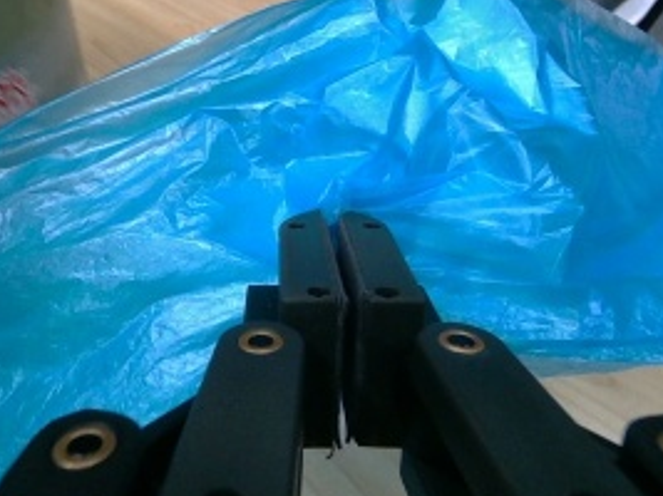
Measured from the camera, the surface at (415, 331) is 79 millimetres away.
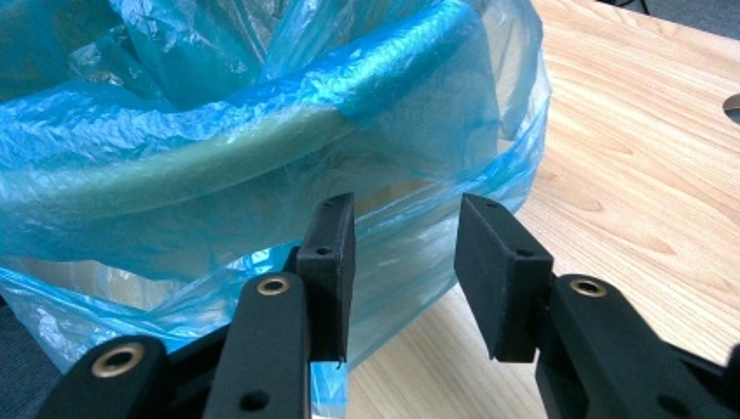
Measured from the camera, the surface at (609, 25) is 407 millimetres away.
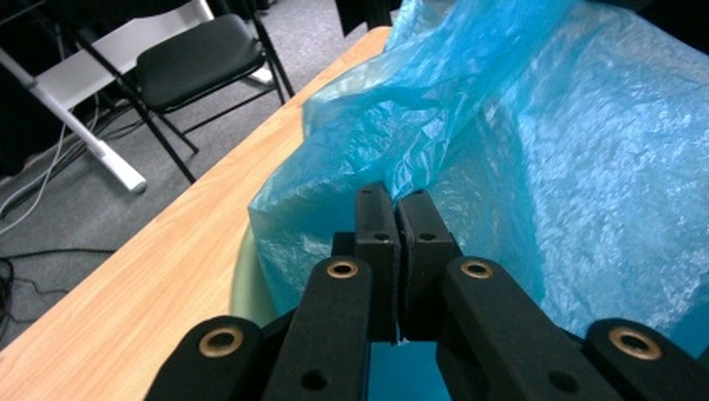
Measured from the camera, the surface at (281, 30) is 2038 millimetres away.
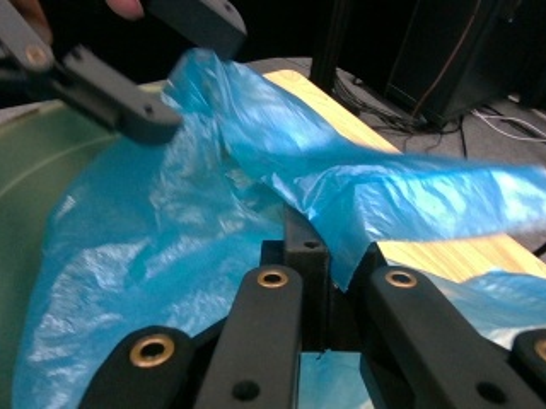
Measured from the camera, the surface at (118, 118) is 110 millimetres away.
